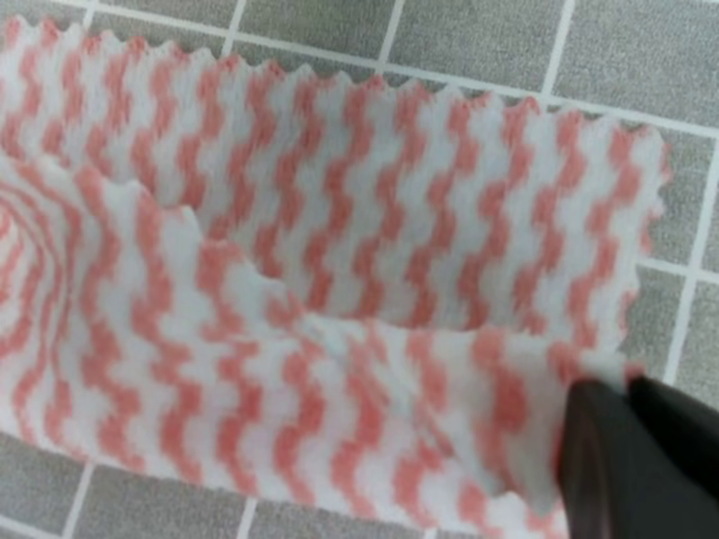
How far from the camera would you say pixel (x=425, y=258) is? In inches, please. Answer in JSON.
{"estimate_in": 7.4}

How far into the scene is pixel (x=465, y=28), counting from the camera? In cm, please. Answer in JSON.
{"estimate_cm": 19.7}

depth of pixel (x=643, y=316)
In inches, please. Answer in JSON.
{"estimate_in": 7.0}

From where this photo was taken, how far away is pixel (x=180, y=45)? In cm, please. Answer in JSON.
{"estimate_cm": 21.0}

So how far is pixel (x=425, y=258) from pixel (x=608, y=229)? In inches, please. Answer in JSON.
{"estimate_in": 1.9}

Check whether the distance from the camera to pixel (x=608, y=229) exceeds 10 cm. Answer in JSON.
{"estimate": true}

